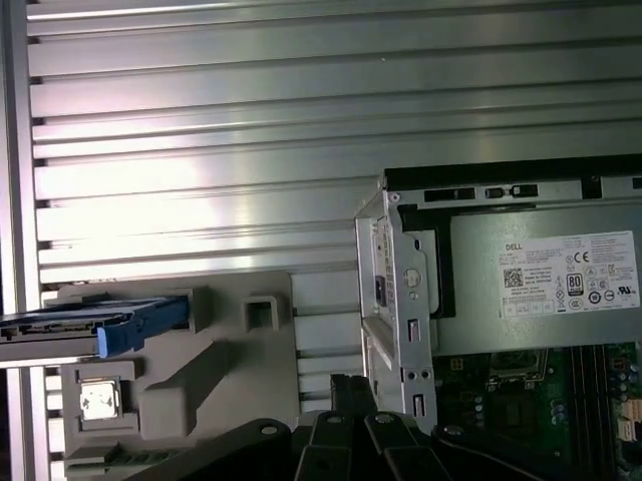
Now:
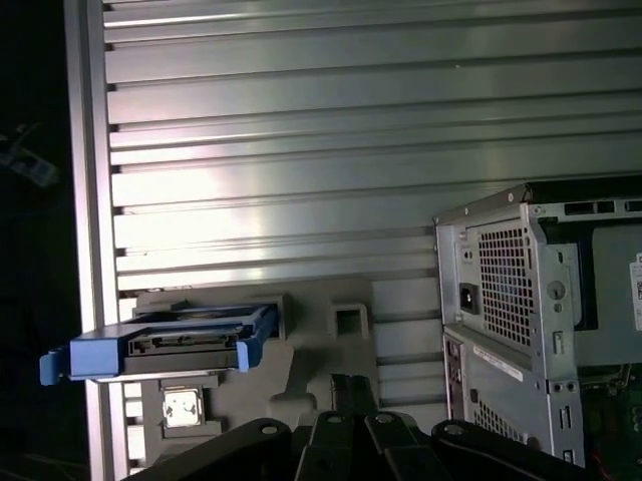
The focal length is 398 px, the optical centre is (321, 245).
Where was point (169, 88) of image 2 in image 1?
[92, 82]
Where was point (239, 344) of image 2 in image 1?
[99, 330]
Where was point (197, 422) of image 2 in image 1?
[114, 414]
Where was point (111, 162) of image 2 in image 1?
[34, 156]
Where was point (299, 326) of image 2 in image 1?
[218, 318]
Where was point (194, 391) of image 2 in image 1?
[111, 383]
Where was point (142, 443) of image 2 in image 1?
[63, 436]
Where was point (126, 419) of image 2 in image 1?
[48, 412]
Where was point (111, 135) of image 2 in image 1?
[35, 129]
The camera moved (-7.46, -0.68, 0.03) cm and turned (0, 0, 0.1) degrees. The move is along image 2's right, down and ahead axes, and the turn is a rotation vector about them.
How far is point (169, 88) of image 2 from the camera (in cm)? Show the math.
Same point in image 1: (92, 82)
Lens distortion: small
Corrected for the turn = (92, 82) rotated by (0, 0, -0.1) degrees = (92, 82)
Shift in x = 92 − 169 = -77 px
Pixels from centre = 92 − 321 = -229 px
Depth = (focal length × move right − pixels from centre × move ahead) ÷ shift = (398 × (-7.46) − (-229) × 0.03) ÷ (-77) = (-2969.08 − (-6.87)) ÷ (-77) = -2962.21 ÷ (-77) = 38.5 cm
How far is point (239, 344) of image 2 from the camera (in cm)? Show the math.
Same point in image 1: (99, 330)
Lens distortion: small
Corrected for the turn = (99, 330) rotated by (0, 0, -0.1) degrees = (99, 330)
Shift in x = 99 − 239 = -140 px
Pixels from centre = 99 − 321 = -222 px
Depth = (focal length × move right − pixels from centre × move ahead) ÷ shift = (398 × (-7.46) − (-222) × 0.03) ÷ (-140) = (-2969.08 − (-6.66)) ÷ (-140) = -2962.42 ÷ (-140) = 21.2 cm
